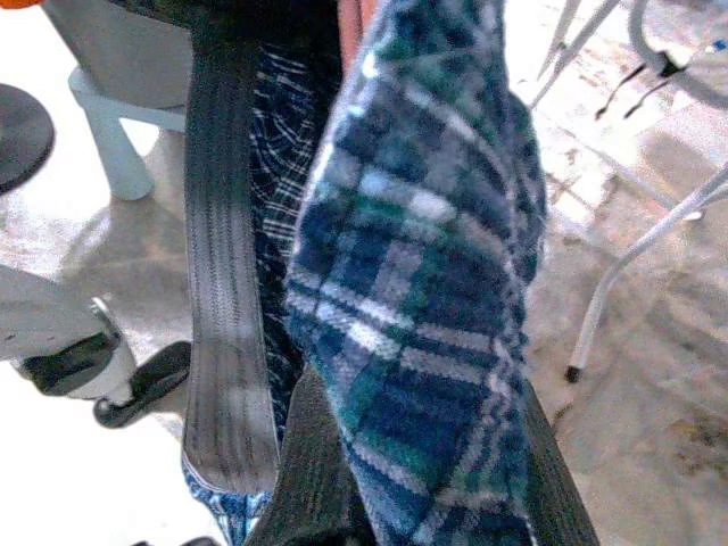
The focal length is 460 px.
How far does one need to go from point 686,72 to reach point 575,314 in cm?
46.5

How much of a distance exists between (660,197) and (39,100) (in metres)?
1.389

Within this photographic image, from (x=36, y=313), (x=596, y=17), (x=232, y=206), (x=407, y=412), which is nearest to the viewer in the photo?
(x=407, y=412)

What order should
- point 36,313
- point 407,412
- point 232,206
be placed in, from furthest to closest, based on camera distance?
1. point 36,313
2. point 232,206
3. point 407,412

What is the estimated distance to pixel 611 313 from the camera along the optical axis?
95.3cm

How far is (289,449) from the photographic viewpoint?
0.222 ft

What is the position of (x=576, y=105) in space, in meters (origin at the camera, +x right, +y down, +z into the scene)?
(0.548, -0.419, 1.189)

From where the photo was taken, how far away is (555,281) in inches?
38.17

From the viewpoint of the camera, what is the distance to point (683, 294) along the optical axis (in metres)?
0.991

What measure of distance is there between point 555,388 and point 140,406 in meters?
0.749

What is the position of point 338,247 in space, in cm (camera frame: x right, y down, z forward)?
(-0.3, -0.3, 6.1)

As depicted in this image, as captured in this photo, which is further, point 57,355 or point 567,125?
point 567,125

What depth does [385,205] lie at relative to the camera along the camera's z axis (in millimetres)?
60

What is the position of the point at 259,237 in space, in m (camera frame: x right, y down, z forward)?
(-0.031, -0.009, 0.138)

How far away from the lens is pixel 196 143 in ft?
0.452

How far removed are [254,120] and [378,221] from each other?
9.0 cm

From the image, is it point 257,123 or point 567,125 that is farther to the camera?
point 567,125

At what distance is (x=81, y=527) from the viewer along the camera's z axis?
2.330 ft

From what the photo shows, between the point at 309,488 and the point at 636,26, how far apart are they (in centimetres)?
90.2

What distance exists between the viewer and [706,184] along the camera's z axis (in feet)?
2.464

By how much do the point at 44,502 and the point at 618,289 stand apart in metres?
1.114

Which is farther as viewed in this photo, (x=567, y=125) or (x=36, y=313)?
(x=567, y=125)

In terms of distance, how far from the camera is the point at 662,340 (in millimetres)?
943
